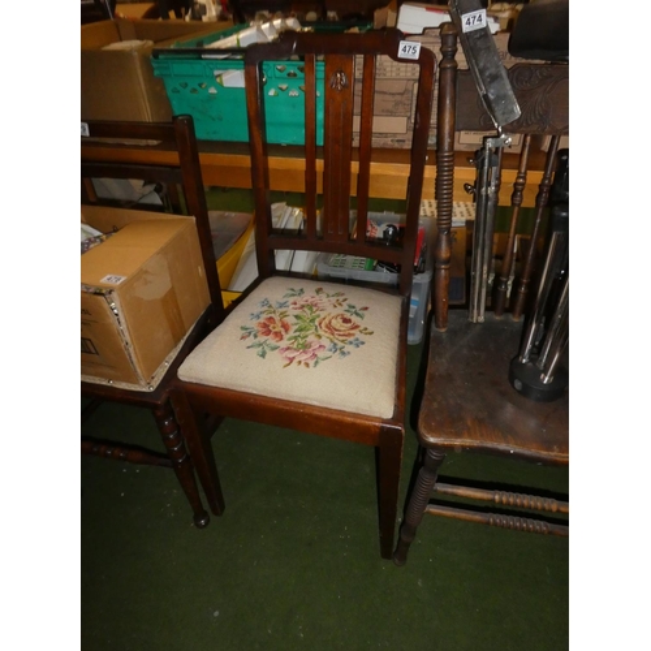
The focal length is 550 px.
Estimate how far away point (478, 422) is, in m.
0.91
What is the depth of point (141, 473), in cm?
136.8
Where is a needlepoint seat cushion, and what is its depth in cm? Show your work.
Pixel: (306, 346)
Edges: (197, 346), (395, 346)
Apparent size = 395 − 197 = 198 px
True size ≈ 37.1 cm
Distance = focal length × true size ÷ apparent size = 550 × 37.1 ÷ 198 = 103.1 cm
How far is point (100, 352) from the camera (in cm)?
102.2
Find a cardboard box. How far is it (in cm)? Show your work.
Pixel: (138, 292)
Edges: (120, 380), (154, 212)
Apparent size = √((154 − 120)² + (380 − 212)²) = 171 px
True size ≈ 32.5 cm
Distance = focal length × true size ÷ apparent size = 550 × 32.5 ÷ 171 = 104.5 cm
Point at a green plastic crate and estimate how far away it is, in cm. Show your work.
Pixel: (227, 91)
Edges: (152, 65), (322, 119)
Apparent size = √((322 − 152)² + (119 − 65)²) = 178 px
True size ≈ 44.0 cm
Distance = focal length × true size ÷ apparent size = 550 × 44.0 ÷ 178 = 136.0 cm
